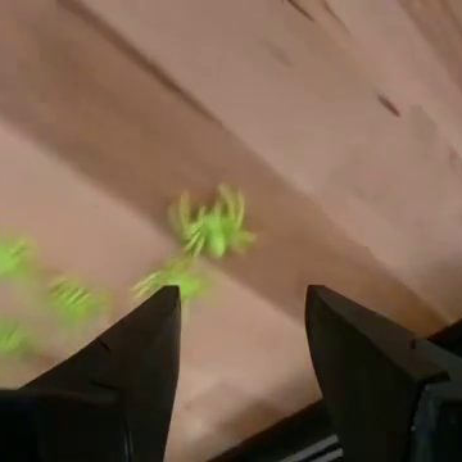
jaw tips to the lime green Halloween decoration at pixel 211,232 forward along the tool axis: 4.4 cm
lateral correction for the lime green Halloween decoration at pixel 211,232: left
